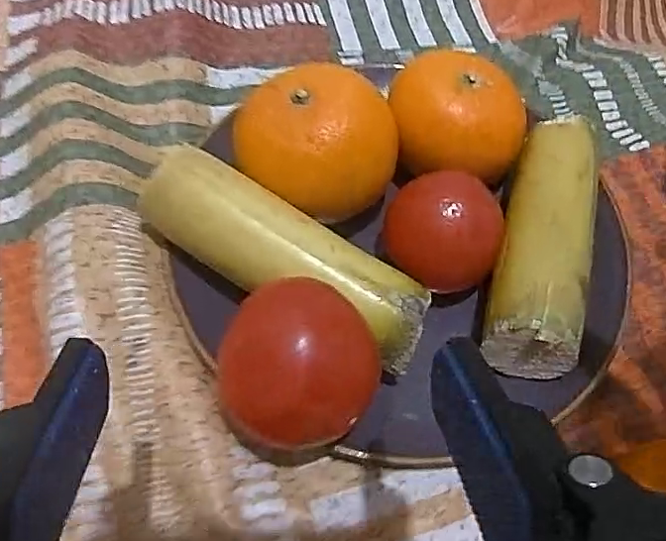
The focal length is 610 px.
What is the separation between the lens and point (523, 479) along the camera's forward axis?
7.6 cm

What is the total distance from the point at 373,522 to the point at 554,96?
232 millimetres

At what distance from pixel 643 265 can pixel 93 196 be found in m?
0.238

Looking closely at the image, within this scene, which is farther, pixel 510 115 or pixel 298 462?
pixel 510 115

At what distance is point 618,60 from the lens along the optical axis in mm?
334

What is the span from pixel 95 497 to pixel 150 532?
22 millimetres

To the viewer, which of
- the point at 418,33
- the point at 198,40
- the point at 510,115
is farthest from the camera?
the point at 418,33

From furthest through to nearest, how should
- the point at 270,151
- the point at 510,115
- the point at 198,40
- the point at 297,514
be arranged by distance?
the point at 198,40
the point at 510,115
the point at 270,151
the point at 297,514

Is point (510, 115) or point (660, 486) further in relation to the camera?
point (510, 115)

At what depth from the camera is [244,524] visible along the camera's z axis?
184 millimetres

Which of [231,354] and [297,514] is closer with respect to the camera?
[231,354]

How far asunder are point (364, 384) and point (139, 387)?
79mm

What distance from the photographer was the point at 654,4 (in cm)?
42.7

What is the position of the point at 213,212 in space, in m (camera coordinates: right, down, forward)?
(-0.041, -0.020, 0.206)

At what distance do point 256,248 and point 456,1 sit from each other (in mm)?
249

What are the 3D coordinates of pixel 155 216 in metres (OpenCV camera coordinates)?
(-0.064, -0.019, 0.212)

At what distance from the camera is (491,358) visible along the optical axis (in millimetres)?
217

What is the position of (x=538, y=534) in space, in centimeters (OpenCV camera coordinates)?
(2.6, 3.3, 6.8)

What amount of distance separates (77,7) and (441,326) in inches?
9.64

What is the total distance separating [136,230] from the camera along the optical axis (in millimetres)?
226

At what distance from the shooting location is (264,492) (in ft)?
0.627

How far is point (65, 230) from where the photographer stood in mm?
218

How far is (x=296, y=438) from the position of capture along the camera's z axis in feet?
0.554
